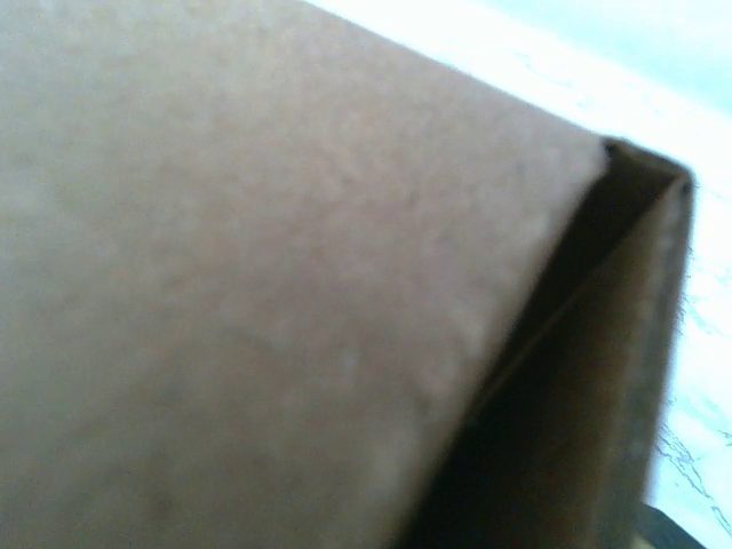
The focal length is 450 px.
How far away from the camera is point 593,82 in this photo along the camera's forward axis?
33.0 centimetres

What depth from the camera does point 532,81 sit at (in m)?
0.32

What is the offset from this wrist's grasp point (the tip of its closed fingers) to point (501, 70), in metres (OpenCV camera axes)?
(0.099, -0.188, 0.235)

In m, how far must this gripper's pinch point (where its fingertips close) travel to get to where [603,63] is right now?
0.38

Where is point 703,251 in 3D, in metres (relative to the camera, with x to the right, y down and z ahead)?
(0.184, -0.015, 0.242)

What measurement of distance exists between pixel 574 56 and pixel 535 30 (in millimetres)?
44

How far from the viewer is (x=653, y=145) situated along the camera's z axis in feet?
0.96

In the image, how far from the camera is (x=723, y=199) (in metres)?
0.27

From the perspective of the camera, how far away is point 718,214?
0.852 feet

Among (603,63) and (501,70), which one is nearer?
(501,70)

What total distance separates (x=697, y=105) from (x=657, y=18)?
0.07 m

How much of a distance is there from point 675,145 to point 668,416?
0.20 m

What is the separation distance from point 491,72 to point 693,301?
0.20 m

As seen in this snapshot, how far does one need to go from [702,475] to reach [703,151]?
0.22 metres

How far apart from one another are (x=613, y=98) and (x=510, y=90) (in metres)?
0.08

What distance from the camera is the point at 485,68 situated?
1.074 ft

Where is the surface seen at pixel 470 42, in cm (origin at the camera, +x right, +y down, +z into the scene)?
(8.1, -18.3, 34.7)

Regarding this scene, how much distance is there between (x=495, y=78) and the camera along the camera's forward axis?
12.62 inches

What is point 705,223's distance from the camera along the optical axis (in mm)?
254

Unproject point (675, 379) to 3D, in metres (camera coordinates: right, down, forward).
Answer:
(0.137, 0.045, 0.197)

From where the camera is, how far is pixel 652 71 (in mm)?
343
